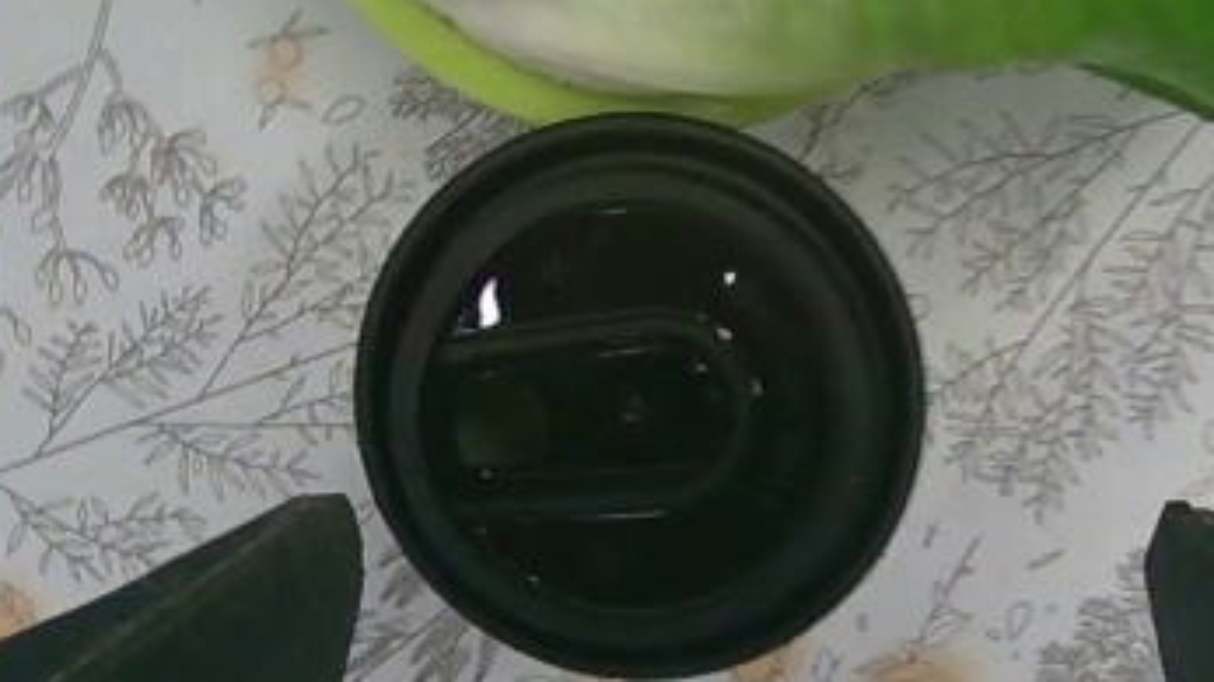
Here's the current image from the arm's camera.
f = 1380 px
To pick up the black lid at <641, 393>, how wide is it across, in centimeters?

About 8.6 cm, judging by the image.

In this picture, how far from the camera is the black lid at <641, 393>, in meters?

That's 0.202 m.

